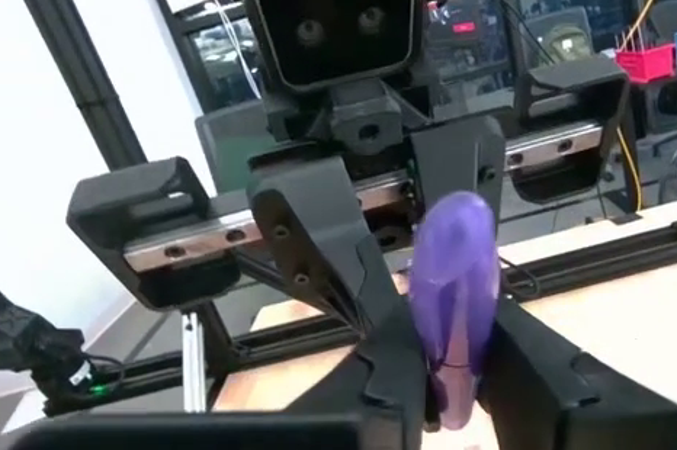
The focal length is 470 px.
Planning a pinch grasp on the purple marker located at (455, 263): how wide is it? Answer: 0.015 metres
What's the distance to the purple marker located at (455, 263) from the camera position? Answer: 0.077 metres
